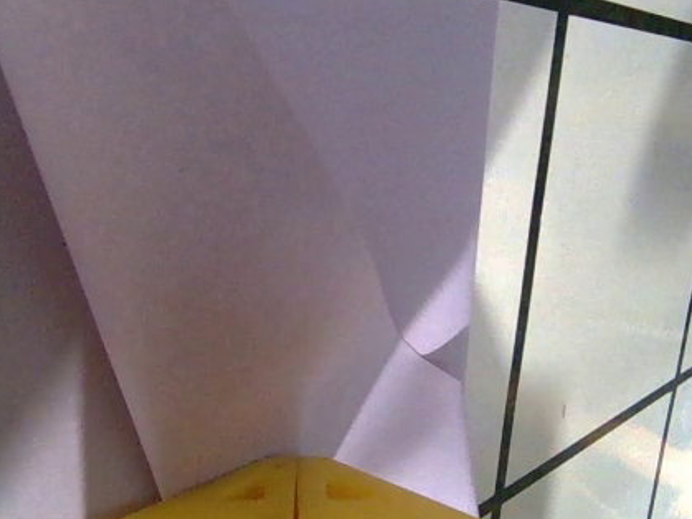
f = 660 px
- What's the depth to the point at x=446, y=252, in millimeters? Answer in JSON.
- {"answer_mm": 110}
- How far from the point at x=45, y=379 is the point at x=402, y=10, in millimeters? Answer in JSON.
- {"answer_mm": 65}
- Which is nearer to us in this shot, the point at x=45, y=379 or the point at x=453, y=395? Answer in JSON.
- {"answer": "point at x=45, y=379"}
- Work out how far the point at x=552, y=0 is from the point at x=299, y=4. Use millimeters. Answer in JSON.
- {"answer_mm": 58}
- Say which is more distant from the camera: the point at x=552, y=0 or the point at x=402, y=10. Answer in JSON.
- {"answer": "point at x=552, y=0"}
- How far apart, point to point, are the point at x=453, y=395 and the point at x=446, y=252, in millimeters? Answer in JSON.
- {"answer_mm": 26}
